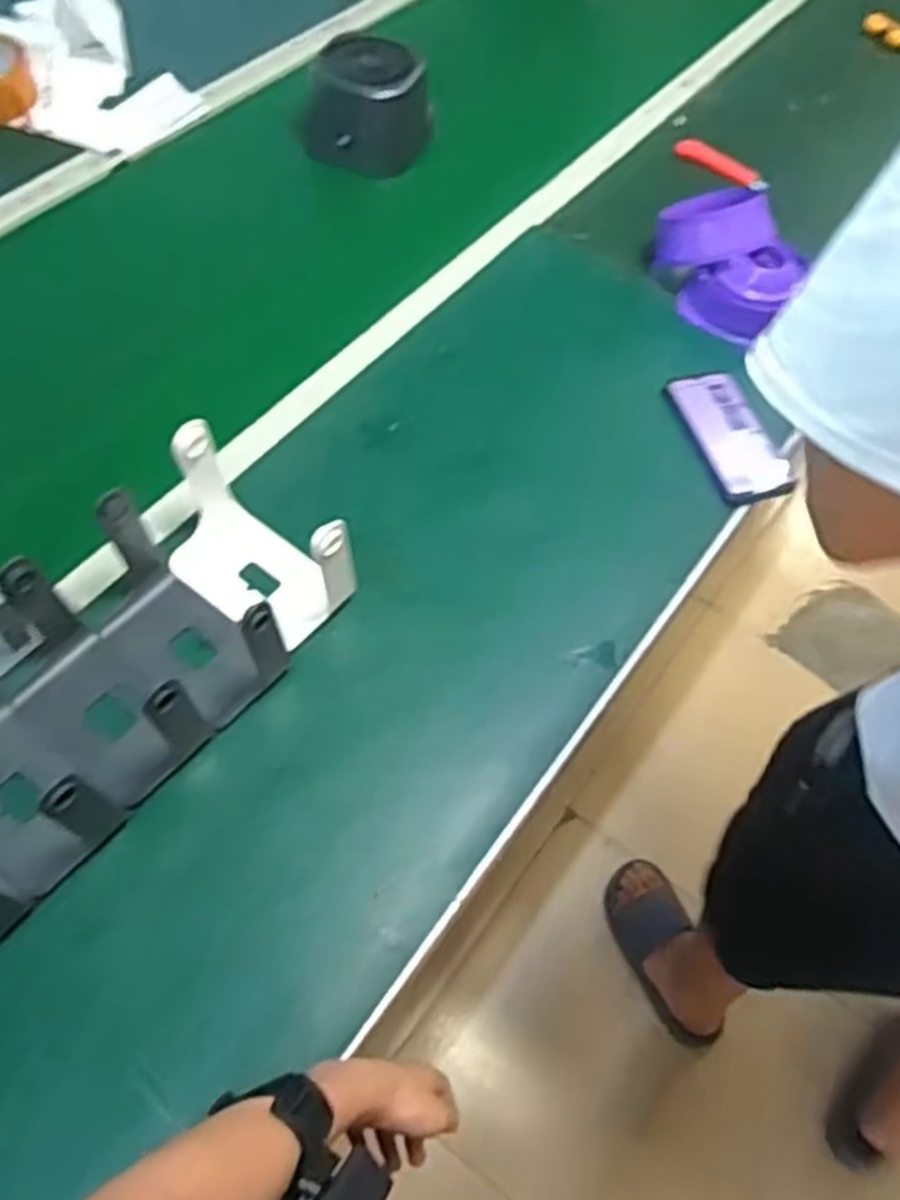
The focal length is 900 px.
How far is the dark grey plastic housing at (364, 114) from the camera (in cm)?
109.1
